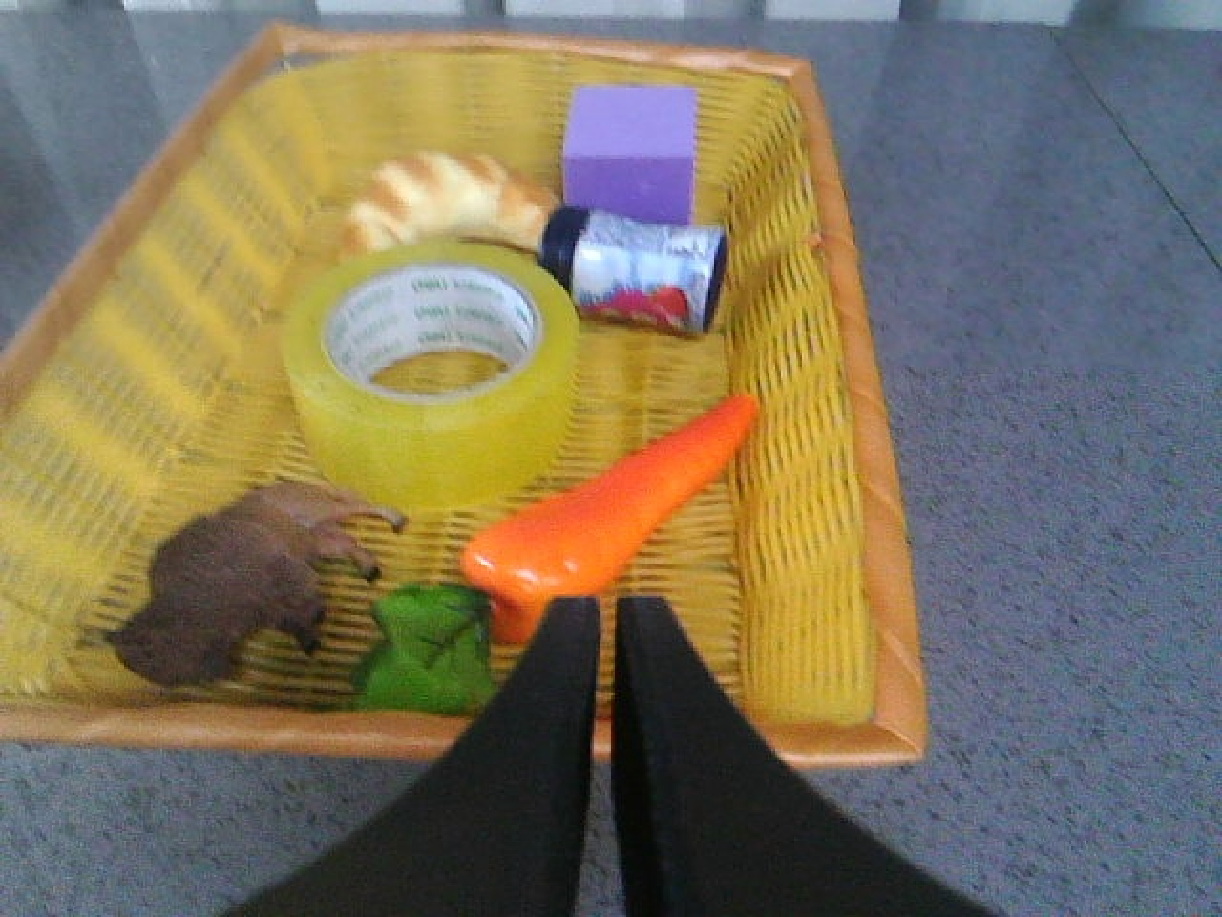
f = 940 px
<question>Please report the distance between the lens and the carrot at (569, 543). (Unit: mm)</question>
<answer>304</answer>
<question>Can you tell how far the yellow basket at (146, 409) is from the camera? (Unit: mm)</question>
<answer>353</answer>
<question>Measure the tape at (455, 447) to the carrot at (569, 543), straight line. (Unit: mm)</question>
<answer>57</answer>
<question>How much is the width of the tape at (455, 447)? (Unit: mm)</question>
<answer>102</answer>
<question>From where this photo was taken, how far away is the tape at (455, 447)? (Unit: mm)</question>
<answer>329</answer>
